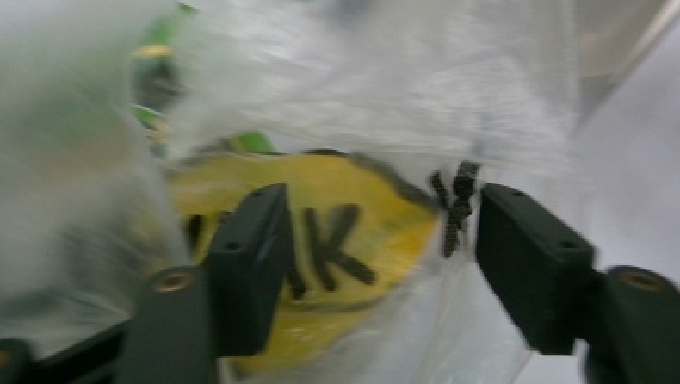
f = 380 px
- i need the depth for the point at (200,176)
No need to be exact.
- Maybe 11 centimeters.
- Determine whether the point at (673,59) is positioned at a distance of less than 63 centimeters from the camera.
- Yep
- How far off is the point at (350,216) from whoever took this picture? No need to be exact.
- 12 centimeters, roughly.
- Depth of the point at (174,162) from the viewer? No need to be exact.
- Close to 11 centimeters.
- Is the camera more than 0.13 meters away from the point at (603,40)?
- Yep
